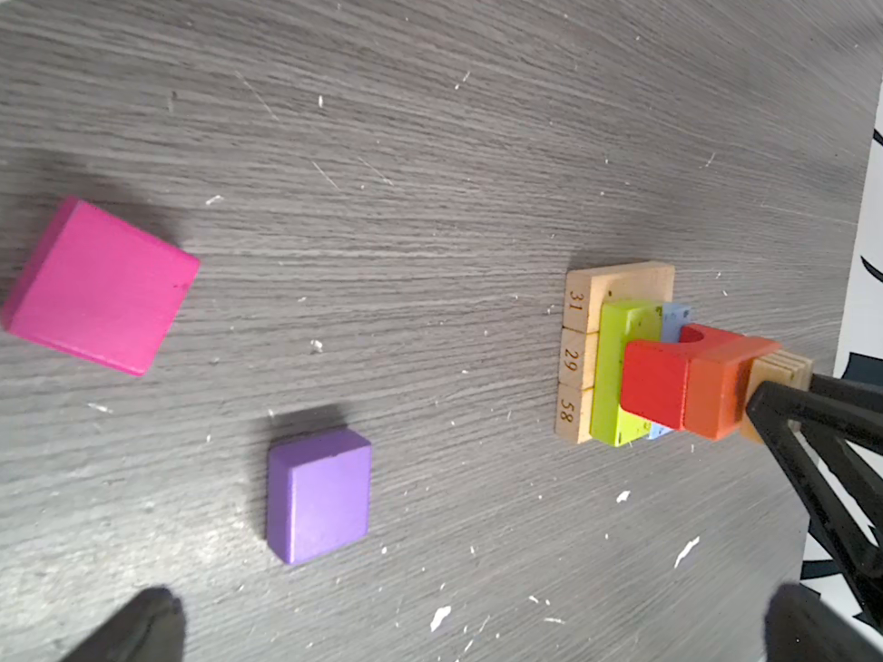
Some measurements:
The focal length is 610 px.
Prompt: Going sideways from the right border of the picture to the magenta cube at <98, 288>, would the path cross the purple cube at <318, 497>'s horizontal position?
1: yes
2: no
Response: 1

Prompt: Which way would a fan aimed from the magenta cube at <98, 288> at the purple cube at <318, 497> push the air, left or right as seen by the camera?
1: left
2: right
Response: 2

